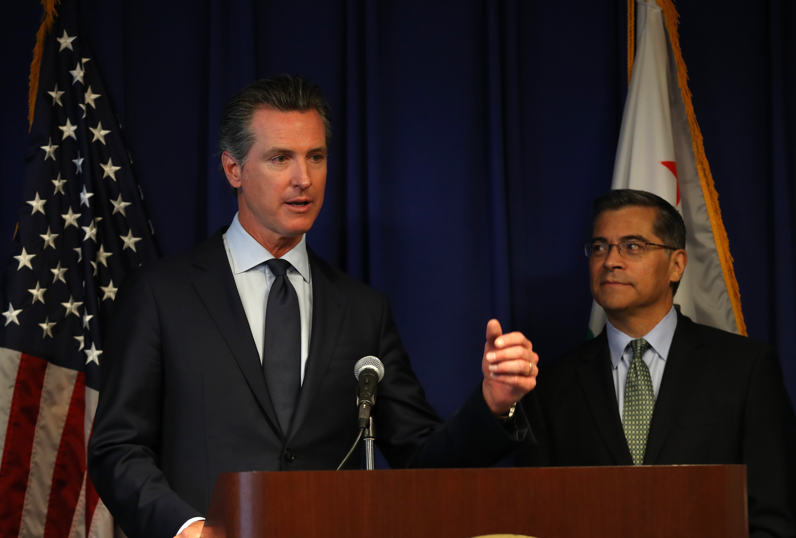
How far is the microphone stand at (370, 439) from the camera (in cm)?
326.7
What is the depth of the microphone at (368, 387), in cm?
330.8
